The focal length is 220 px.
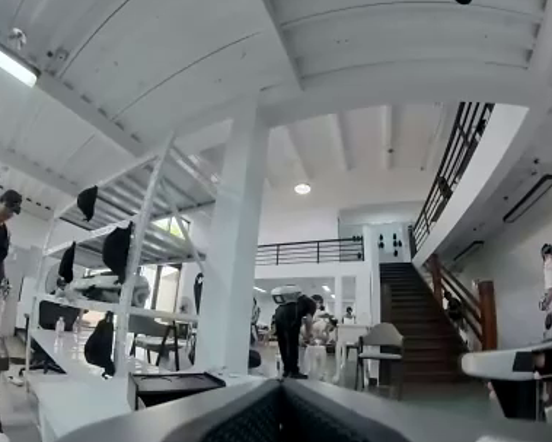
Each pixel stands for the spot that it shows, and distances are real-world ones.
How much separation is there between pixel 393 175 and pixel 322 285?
180.91 inches

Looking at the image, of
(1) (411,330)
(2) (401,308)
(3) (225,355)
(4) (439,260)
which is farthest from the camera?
(4) (439,260)

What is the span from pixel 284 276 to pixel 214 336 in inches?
254.34

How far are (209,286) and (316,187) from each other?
7477 millimetres

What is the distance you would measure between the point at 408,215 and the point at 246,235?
285.86 inches

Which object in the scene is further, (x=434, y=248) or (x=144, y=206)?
(x=434, y=248)

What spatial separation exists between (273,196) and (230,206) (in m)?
7.454

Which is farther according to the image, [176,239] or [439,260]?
[439,260]

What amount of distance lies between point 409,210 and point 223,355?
7757 millimetres

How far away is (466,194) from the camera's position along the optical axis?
109.29 inches

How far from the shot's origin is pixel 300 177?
307.73 inches

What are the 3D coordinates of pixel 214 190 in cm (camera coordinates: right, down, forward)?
(-42.7, -22.2, 154.8)

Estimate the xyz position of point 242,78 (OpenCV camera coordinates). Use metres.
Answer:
(-0.285, -1.253, 1.822)

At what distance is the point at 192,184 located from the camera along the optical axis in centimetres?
148.7

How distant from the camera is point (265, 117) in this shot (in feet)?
6.223

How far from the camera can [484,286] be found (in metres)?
2.217

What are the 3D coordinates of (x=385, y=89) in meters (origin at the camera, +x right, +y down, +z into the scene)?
(0.808, -1.030, 1.521)

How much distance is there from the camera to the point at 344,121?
592.6 cm

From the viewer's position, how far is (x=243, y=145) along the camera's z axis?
1.611 m

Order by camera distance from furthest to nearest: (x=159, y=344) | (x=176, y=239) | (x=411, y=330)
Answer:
(x=411, y=330)
(x=159, y=344)
(x=176, y=239)

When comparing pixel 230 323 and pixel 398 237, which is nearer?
pixel 230 323

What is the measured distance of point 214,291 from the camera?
3.788ft

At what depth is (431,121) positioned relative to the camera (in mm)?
5255
